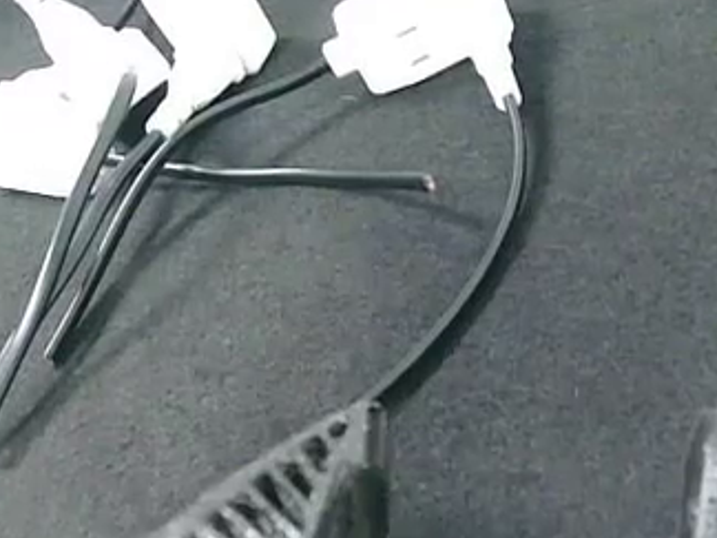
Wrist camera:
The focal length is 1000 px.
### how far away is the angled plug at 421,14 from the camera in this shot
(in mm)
285

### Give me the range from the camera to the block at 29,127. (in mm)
335

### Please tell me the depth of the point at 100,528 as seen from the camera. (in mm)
259

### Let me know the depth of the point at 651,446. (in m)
0.206

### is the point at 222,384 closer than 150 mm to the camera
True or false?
false

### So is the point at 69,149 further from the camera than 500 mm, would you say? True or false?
false

